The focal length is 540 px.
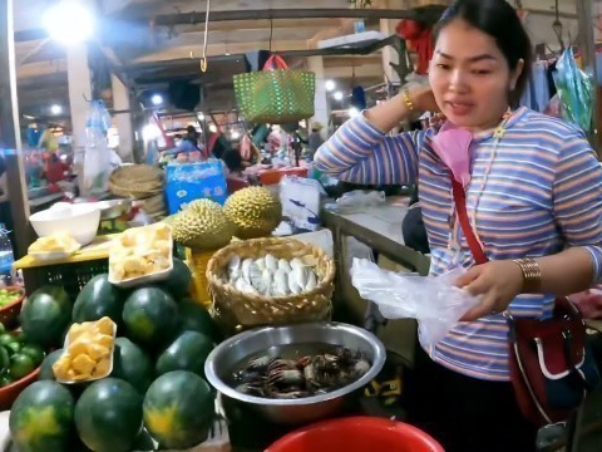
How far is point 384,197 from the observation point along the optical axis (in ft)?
15.3

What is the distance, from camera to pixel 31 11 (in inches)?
297

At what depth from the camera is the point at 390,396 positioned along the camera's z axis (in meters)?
2.40

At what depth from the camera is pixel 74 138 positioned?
582 cm

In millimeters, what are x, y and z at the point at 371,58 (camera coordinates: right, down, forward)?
(1819, -4289, 13778)

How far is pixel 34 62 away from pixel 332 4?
5.81 m

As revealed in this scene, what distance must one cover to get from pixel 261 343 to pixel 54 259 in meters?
1.24

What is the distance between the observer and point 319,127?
11.5 m

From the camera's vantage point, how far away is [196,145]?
1049 cm

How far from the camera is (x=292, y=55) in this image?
7.47m

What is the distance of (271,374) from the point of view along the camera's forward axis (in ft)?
6.98

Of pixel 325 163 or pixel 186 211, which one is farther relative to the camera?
pixel 186 211

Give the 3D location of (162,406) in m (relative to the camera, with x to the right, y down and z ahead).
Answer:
(-0.52, 0.67, 2.03)

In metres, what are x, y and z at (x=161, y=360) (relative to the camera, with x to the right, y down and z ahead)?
(-0.61, 0.59, 2.36)

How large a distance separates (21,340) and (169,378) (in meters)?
1.04

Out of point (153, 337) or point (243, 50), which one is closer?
point (153, 337)

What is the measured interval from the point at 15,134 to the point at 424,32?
4.28 meters

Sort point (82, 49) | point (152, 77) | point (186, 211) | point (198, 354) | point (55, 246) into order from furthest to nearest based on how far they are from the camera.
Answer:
point (152, 77)
point (82, 49)
point (186, 211)
point (55, 246)
point (198, 354)

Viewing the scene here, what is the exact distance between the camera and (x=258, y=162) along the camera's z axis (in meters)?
10.5

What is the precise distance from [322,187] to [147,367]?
119 inches

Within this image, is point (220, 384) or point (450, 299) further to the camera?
point (220, 384)

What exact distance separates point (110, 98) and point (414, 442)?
31.2 feet

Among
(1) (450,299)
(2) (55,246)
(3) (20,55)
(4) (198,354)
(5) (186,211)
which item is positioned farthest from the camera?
(3) (20,55)
